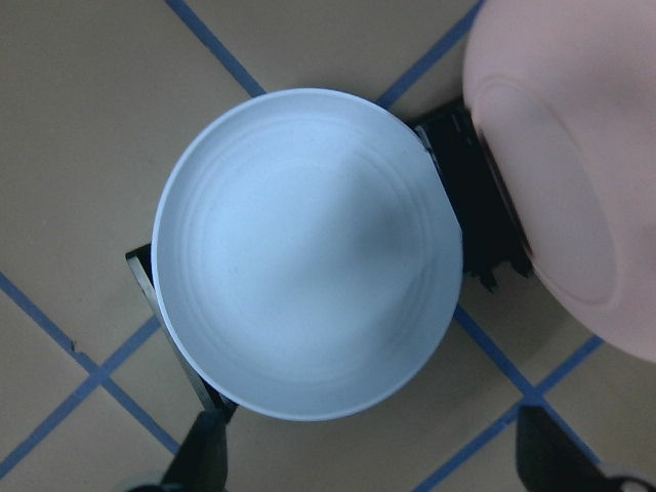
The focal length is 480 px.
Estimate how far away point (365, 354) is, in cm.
31.3
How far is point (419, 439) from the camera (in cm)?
34.7
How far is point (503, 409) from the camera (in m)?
0.343
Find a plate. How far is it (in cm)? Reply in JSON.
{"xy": [309, 243], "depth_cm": 31.2}
